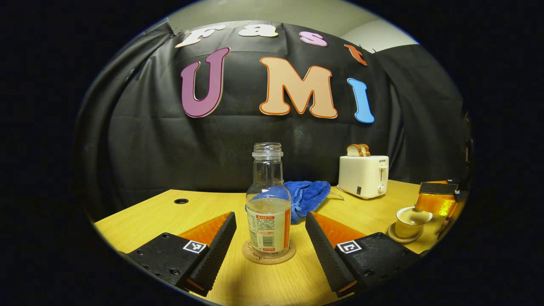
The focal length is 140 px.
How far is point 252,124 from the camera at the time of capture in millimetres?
473

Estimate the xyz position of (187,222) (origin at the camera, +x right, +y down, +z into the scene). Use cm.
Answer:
(-19.4, 17.2, 23.6)

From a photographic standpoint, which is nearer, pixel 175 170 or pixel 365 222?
pixel 365 222

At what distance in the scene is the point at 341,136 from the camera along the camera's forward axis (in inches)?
20.66

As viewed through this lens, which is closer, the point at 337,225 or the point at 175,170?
the point at 337,225

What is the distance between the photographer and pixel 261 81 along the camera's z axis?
458 millimetres

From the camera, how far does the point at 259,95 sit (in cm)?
46.4

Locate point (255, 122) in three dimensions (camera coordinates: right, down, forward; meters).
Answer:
(-0.058, -0.142, 0.474)

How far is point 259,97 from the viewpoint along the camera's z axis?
18.29 inches

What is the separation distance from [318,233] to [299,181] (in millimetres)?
406

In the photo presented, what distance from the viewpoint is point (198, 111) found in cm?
43.2

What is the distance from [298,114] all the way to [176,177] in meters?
0.561

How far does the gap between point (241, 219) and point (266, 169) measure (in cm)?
21.6

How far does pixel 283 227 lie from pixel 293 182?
35.9cm

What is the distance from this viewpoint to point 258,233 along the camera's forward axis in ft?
0.455

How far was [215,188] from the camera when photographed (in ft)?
1.585

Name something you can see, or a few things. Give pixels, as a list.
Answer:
- coastered water bottle (268, 208)

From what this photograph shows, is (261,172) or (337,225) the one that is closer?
(337,225)
